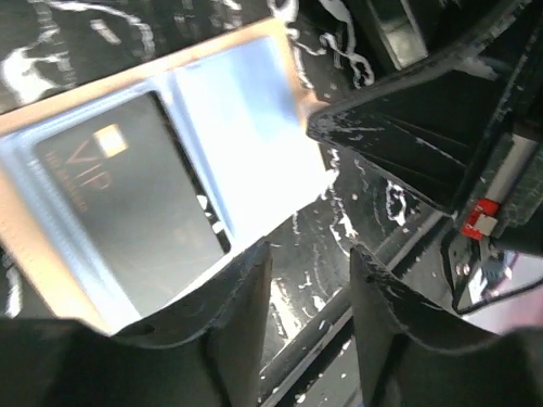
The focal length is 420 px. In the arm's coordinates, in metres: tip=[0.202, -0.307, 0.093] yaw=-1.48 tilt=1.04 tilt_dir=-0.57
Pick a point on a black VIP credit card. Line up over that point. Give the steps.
Black VIP credit card: pixel (125, 177)
Spot straight below the gripper: (189, 221)
Error right in the image ~ -0.030 m
Error up in the image ~ 0.023 m
Image right, in the arm's axes = (cos(yaw), sin(yaw)) = (cos(-1.48), sin(-1.48)) = (0.091, -0.996)
Image up, in the arm's axes = (-sin(yaw), cos(yaw)) = (0.996, 0.091)
Move = error right * image right + error up * image up = -0.030 * (0.091, -0.996) + 0.023 * (0.996, 0.091) = (0.020, 0.032) m
Target = tip + move = (0.202, -0.307) + (0.020, 0.032) = (0.222, -0.275) m
Length of the move = sqrt(0.020**2 + 0.032**2) = 0.038 m
Already lined up (within 0.02 m)? 0.038 >= 0.02, so no
